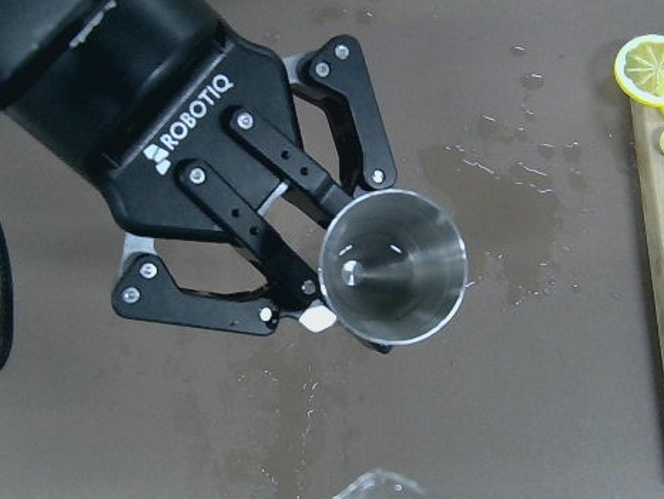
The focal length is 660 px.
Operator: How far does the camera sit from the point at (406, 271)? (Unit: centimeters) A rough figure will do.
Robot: Roughly 24 centimeters.
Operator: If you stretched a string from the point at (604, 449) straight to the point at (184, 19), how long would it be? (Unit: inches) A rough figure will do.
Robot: About 15 inches, straight-line.
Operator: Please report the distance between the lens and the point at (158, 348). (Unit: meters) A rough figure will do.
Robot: 0.45 meters.
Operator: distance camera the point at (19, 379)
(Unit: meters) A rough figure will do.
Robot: 0.44 meters from the camera.
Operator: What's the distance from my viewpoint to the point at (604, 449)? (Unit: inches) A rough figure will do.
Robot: That's 17 inches.
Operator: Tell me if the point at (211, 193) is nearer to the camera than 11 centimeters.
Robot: No
